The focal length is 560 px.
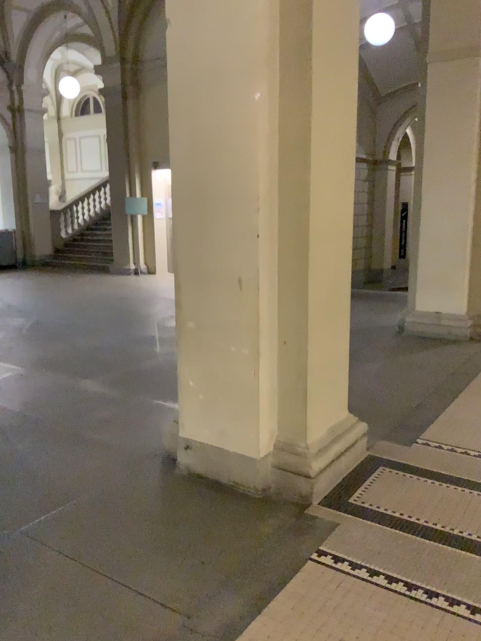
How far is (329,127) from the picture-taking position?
2.88m

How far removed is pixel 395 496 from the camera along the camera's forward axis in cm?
296

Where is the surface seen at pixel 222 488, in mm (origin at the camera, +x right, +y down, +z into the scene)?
(-98, 922, 3078)

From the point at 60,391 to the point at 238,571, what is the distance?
280 cm

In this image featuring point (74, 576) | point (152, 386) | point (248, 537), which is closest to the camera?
point (74, 576)

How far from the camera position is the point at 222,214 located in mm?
2846

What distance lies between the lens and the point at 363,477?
3158 mm

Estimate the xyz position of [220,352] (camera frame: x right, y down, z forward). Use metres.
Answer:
(-0.11, 0.17, 3.00)

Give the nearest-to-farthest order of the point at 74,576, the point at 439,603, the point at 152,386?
the point at 439,603 < the point at 74,576 < the point at 152,386

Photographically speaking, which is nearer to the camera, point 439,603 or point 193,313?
point 439,603

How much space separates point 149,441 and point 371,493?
4.93 ft

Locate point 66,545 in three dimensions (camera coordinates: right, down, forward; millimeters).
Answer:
(-800, 1033, 2570)

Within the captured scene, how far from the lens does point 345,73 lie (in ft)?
9.50

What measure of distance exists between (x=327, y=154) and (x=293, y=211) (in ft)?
1.18

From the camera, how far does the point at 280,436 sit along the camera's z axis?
3095mm

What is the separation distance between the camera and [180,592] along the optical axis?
2241 millimetres

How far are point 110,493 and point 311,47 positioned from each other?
253 cm

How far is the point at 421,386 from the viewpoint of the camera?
4.69 meters

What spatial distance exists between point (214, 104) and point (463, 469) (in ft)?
8.00

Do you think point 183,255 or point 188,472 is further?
point 188,472

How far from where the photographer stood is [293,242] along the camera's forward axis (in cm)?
289

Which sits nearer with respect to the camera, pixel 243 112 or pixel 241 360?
pixel 243 112

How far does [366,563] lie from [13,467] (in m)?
2.13
